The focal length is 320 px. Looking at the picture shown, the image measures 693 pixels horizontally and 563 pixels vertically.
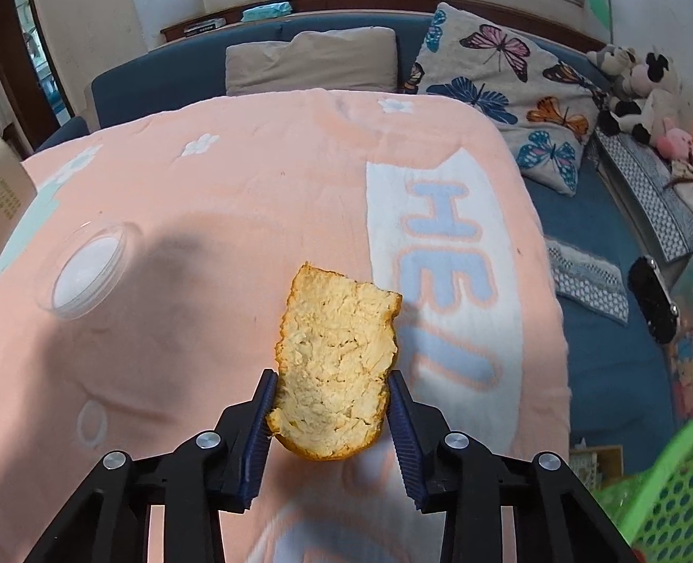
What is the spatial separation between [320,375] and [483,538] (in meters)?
0.08

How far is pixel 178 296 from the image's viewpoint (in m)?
0.17

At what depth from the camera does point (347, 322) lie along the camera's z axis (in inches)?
5.24

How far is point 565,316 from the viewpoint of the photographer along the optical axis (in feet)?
1.58

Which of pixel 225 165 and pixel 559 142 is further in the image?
pixel 559 142

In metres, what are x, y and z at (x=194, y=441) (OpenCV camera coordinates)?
(-0.040, 0.042, 0.071)

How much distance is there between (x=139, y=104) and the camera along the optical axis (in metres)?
1.05

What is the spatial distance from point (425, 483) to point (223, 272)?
0.521 feet

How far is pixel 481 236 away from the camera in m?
0.19

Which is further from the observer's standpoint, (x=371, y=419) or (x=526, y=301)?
(x=526, y=301)

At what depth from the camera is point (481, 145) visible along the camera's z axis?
256mm

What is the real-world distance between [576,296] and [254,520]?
62.4 centimetres

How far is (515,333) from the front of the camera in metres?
0.15

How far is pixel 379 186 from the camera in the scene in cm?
22.4

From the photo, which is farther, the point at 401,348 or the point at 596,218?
the point at 596,218

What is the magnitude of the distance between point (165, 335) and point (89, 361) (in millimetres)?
60

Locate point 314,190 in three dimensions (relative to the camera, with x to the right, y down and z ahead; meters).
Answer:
(-0.022, -0.065, 0.223)

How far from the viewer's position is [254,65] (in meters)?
0.86

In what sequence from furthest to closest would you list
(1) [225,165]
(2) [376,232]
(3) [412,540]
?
(1) [225,165] → (2) [376,232] → (3) [412,540]

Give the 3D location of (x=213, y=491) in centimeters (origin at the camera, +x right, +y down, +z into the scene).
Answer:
(-3.0, 4.8, 5.8)

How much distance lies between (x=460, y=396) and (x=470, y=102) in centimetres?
87.8

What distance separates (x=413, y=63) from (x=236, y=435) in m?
1.07

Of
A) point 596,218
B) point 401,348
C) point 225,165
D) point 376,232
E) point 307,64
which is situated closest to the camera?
point 401,348
